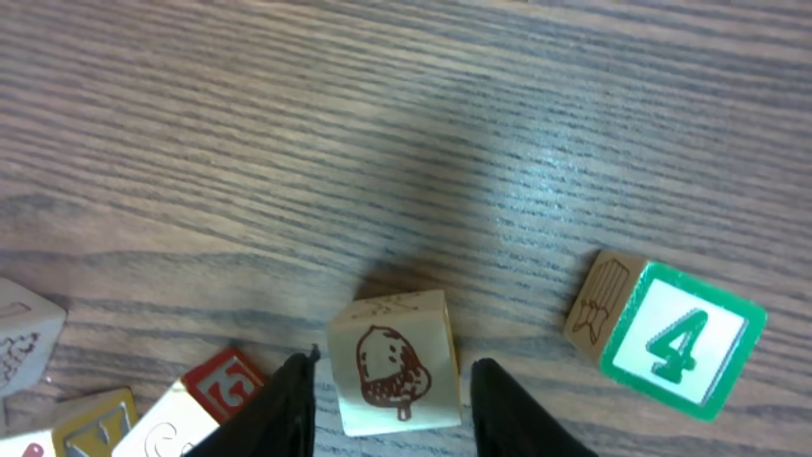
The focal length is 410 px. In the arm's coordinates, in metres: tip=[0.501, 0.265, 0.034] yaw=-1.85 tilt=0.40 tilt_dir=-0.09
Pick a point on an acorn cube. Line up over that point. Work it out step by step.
Acorn cube: at (387, 356)
Going straight down, the gripper lands at: (403, 367)
Gap right in the picture ≈ -0.004 m
Gap up in the picture ≈ 0.003 m
Picture right, in the arm's axes = (cos(yaw), sin(yaw)) = (cos(-1.85), sin(-1.85)) = (-0.276, -0.961)
Picture up, in the arm's axes = (-sin(yaw), cos(yaw)) = (0.961, -0.276)
Move = gap right × picture right + gap up × picture up = -0.004 × (-0.276, -0.961) + 0.003 × (0.961, -0.276) = (0.004, 0.003) m
Goal = tip + move = (0.501, 0.265) + (0.004, 0.003) = (0.505, 0.268) m
Distance to move = √(0.004² + 0.003²) = 0.005 m
Lined up before moving (within 0.02 m)? 0.005 < 0.02, so yes
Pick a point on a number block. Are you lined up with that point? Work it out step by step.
Number block: at (669, 339)
Going straight down, the gripper lands at: (403, 367)
Gap right in the picture ≈ 0.062 m
Gap up in the picture ≈ 0.009 m
Picture right, in the arm's axes = (cos(yaw), sin(yaw)) = (cos(-1.85), sin(-1.85)) = (-0.276, -0.961)
Picture up, in the arm's axes = (-sin(yaw), cos(yaw)) = (0.961, -0.276)
Move = gap right × picture right + gap up × picture up = 0.062 × (-0.276, -0.961) + 0.009 × (0.961, -0.276) = (-0.008, -0.062) m
Goal = tip + move = (0.501, 0.265) + (-0.008, -0.062) = (0.493, 0.203) m
Distance to move = √((-0.008)² + (-0.062)²) = 0.063 m
Lined up (within 0.02 m)? 0.063 ≥ 0.02, so no
